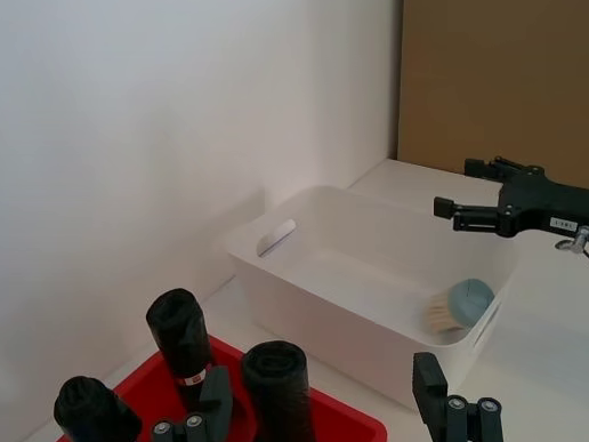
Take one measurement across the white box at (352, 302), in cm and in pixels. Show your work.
Real span ≈ 22.0 cm
Endpoints: (329, 364), (390, 202)
Span in the image = √((390 − 329)² + (364 − 202)²) = 173 px
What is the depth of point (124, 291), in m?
0.522
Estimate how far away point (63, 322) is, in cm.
46.9
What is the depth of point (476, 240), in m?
0.533
